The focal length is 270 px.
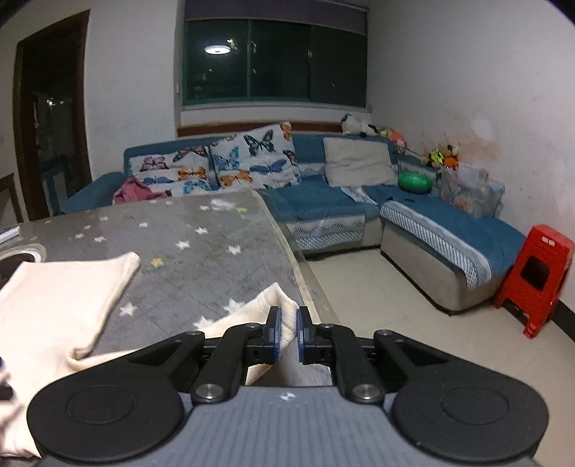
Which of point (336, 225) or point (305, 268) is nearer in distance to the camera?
point (305, 268)

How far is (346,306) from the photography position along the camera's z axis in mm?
1260

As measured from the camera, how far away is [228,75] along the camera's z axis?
224.4 cm

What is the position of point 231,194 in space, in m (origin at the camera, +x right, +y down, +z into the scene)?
(-0.134, -0.134, 0.631)

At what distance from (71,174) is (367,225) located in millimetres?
3731

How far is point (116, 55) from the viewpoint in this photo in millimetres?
1319

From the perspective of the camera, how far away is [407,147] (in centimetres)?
221.2

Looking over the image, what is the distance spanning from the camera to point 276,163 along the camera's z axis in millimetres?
1853

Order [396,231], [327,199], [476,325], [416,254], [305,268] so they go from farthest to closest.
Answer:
[327,199] → [396,231] → [416,254] → [476,325] → [305,268]

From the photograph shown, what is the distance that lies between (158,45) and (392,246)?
88.20 inches

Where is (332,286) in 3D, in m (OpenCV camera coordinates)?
(0.240, 0.198, 1.410)

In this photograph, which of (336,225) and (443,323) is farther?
(336,225)

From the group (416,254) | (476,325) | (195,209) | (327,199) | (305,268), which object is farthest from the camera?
(327,199)

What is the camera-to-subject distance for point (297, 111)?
2366 millimetres

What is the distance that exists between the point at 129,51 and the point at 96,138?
0.74m

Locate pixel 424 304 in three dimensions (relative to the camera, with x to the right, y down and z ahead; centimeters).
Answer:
(71.7, 28.9, 124.5)

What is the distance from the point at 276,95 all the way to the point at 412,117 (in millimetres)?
1389

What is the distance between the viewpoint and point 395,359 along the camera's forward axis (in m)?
0.07

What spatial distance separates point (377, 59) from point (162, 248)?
304.6cm

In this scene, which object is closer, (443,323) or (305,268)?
(305,268)

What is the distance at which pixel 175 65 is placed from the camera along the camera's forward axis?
160.8 cm

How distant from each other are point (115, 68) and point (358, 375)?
7.751ft

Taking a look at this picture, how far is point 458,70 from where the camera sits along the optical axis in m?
1.40
